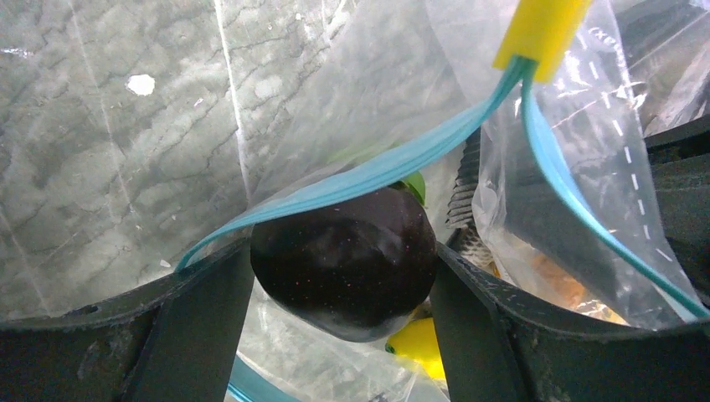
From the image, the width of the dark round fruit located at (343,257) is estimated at 5 cm.
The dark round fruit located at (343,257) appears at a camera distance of 10 cm.
